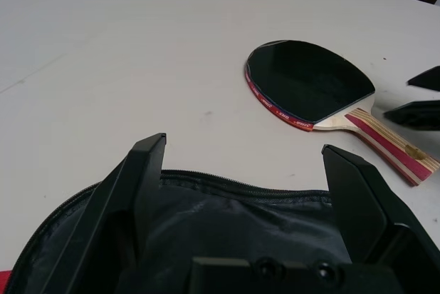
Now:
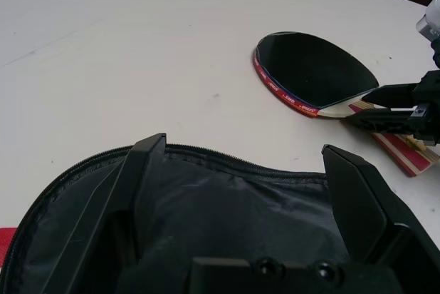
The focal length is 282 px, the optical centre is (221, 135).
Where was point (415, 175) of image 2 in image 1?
[417, 184]
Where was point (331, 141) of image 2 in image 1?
hidden
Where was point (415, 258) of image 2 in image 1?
on the gripper
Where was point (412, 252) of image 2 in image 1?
on the gripper
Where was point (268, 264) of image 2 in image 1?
on the gripper
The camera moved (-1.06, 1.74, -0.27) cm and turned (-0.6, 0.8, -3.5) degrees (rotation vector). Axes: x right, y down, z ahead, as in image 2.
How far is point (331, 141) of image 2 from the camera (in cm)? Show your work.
Match in image 1: hidden, so can't triangulate
Depth ≈ 30.2 cm
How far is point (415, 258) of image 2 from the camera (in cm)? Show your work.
Match in image 1: it moves with the camera, so can't triangulate
Depth ≈ 7.5 cm
